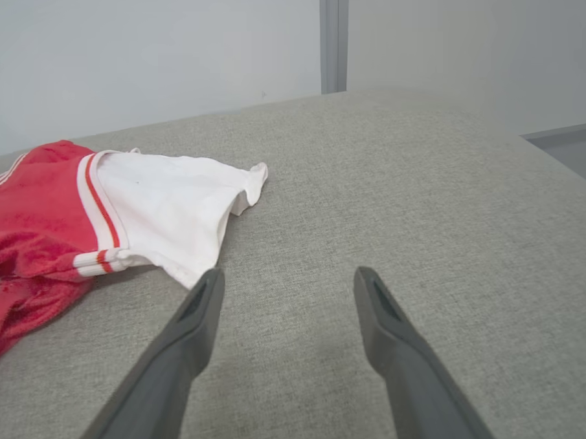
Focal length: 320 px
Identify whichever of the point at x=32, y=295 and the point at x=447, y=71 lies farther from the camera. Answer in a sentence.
Of the point at x=32, y=295 and the point at x=447, y=71, the one with the larger depth is the point at x=447, y=71.
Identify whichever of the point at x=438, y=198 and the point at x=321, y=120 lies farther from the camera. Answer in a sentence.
Of the point at x=438, y=198 and the point at x=321, y=120, the one with the larger depth is the point at x=321, y=120.
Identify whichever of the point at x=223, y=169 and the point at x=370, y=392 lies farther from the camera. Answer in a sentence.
Of the point at x=223, y=169 and the point at x=370, y=392, the one with the larger depth is the point at x=223, y=169.
